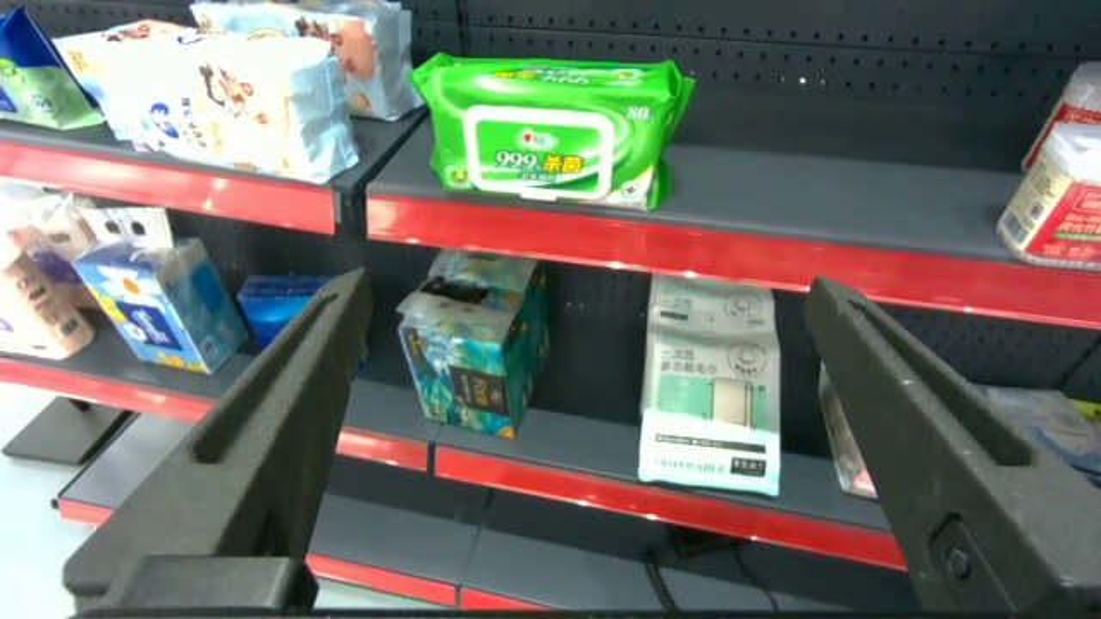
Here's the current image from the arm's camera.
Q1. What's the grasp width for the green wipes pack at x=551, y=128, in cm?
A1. Approximately 10.5 centimetres

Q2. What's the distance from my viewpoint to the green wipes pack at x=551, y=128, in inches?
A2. Approximately 16.4 inches

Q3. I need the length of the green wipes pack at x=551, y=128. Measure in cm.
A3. Approximately 18.1 centimetres

